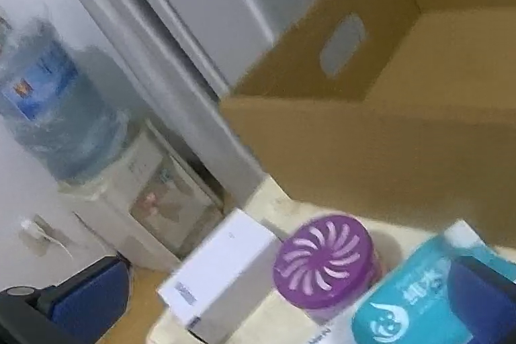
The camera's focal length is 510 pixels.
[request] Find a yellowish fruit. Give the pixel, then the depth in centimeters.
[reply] I can't find the yellowish fruit in this picture.
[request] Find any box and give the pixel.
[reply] <496, 154>
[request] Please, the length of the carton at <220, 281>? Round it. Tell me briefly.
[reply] Looks like 9 cm.
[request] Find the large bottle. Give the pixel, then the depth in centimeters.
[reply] <59, 113>, 104 cm
